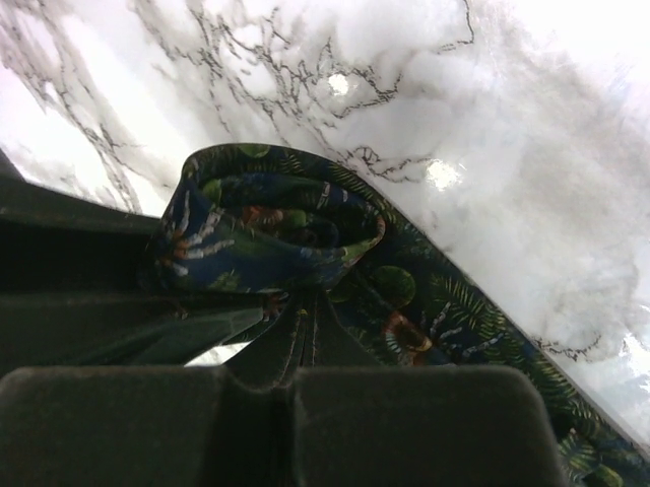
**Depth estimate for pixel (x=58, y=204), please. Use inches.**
~3.8 inches

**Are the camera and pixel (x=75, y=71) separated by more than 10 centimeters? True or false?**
True

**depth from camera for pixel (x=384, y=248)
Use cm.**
~14.5 centimeters

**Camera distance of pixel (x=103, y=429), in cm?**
~3.0 centimeters

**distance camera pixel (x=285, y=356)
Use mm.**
~86 millimeters

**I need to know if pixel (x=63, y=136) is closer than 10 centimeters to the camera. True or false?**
False

